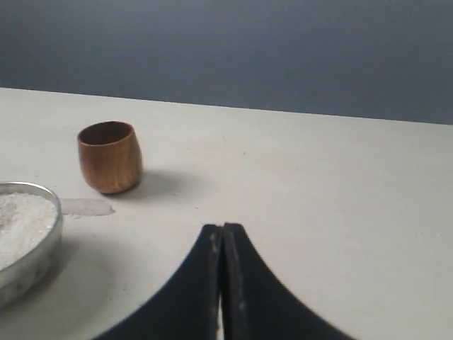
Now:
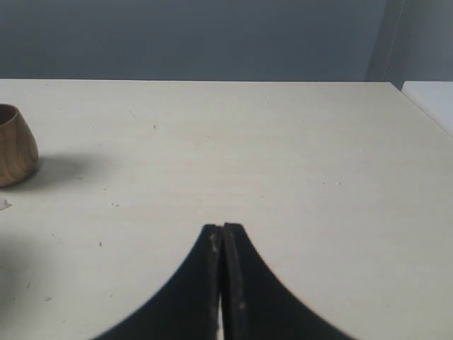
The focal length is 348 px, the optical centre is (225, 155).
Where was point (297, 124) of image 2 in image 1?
[392, 166]
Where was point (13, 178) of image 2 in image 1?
[119, 188]
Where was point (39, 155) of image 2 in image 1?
[143, 169]
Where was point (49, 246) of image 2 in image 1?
[144, 254]
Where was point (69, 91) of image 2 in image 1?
[170, 113]
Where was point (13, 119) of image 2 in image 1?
[129, 136]
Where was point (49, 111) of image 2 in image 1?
[152, 129]
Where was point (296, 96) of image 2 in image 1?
[392, 136]
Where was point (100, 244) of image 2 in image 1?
hidden
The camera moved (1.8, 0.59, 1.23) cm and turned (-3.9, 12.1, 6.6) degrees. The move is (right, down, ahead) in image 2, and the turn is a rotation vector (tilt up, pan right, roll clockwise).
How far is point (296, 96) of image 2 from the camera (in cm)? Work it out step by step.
Match in image 1: (392, 136)
Lens distortion: small
With the camera's turn undone = (392, 136) rotated by (3.9, -12.1, -6.6) degrees = (305, 100)
Shift in x = 305 - 296 = 9 px, too small to triangulate
Depth by eye: about 62.5 cm
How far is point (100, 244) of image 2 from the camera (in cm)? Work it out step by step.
Match in image 1: hidden, so can't triangulate
Depth by eye: about 33.9 cm
